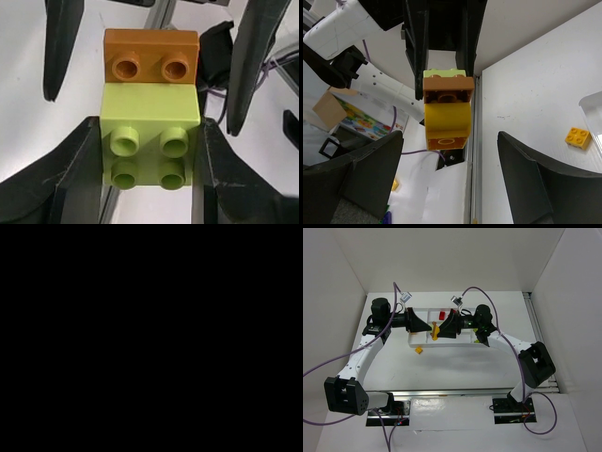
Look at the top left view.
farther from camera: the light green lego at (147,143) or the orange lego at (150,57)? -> the orange lego
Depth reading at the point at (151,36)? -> about 142mm
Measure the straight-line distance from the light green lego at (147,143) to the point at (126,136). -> about 10mm
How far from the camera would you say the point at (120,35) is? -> about 143mm
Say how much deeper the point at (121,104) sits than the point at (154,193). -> about 53mm
